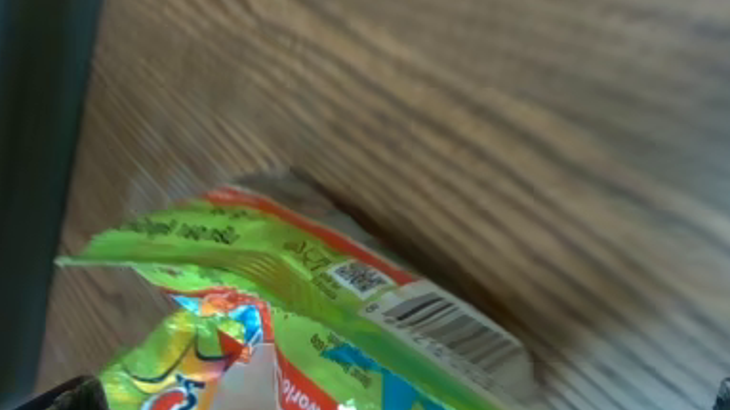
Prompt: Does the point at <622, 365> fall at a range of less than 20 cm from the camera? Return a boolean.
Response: true

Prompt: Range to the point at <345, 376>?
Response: The point at <345, 376> sits about 13.3 cm away.

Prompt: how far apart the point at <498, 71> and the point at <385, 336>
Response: Straight line: 6.7 cm.

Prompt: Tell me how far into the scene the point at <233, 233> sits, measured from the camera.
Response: Close to 15.6 cm.

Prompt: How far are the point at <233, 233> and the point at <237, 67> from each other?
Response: Best guess: 8.4 cm.

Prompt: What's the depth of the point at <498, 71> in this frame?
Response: It's 14.4 cm away.

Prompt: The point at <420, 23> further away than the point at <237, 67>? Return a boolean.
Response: false

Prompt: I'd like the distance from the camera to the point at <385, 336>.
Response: Somewhere near 12.6 cm.

